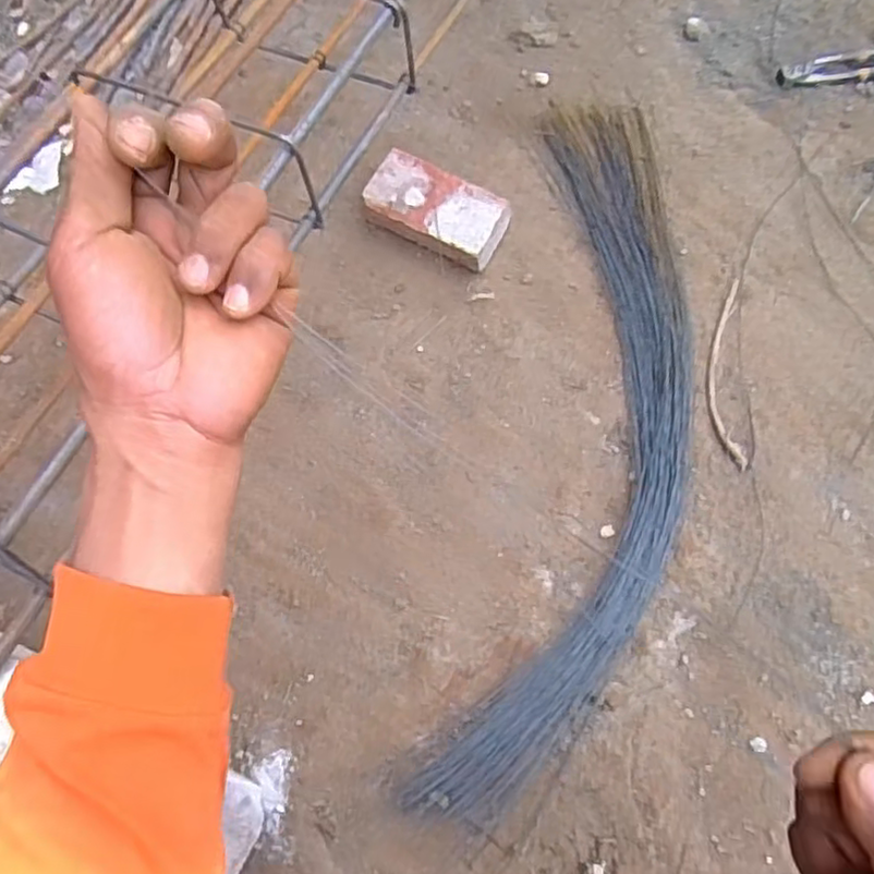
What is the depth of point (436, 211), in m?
0.785
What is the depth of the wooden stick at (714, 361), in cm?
72.9
